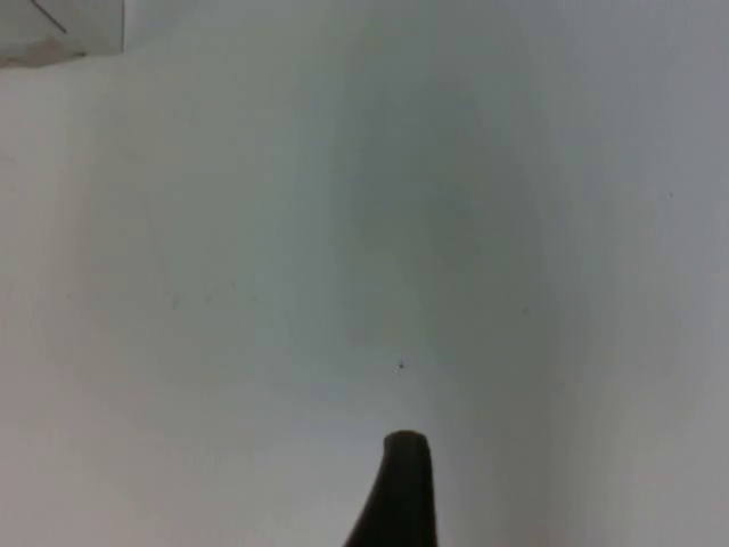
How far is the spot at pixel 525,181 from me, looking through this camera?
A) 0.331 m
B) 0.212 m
A)
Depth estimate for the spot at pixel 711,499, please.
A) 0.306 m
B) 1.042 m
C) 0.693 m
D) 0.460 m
A)
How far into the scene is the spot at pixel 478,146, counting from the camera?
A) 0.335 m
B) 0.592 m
A)
